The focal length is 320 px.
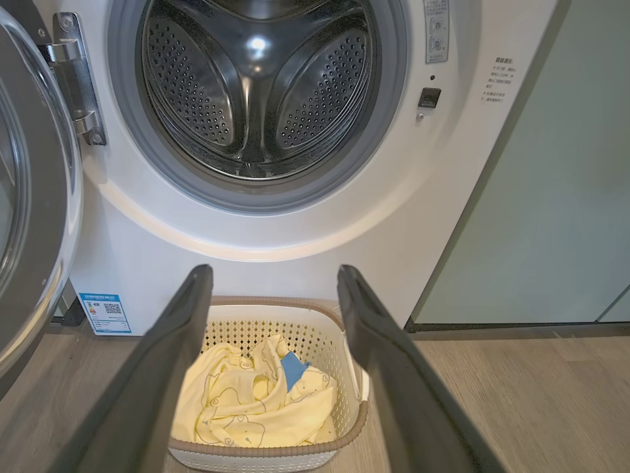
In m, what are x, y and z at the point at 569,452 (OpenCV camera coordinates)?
(0.423, 0.359, 0.563)

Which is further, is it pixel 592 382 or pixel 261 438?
pixel 592 382

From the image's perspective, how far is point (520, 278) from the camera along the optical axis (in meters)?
0.586

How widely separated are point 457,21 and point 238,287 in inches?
17.56

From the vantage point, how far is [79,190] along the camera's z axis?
0.751 feet

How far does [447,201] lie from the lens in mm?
461

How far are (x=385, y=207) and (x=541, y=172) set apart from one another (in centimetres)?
20.7

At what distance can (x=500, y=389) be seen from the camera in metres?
0.643

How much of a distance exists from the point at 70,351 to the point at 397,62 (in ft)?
2.355

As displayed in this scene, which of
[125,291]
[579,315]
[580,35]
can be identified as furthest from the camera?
[579,315]

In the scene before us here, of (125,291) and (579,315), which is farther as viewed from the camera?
(579,315)

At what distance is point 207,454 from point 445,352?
512mm

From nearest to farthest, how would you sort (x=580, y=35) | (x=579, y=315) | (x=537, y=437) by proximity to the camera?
(x=580, y=35), (x=537, y=437), (x=579, y=315)

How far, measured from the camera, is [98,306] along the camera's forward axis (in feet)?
1.669

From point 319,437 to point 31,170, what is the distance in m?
0.462

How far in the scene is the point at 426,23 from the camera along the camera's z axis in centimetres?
33.4

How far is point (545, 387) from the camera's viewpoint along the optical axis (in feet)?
2.178

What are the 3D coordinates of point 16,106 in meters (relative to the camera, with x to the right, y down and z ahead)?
(-0.212, -0.093, 0.197)

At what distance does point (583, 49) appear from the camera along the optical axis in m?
0.358

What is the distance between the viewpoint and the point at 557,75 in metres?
0.372

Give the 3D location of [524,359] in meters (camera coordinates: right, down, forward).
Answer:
(0.433, 0.256, 0.711)

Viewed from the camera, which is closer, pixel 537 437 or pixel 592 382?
pixel 537 437

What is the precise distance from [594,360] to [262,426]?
0.738 meters
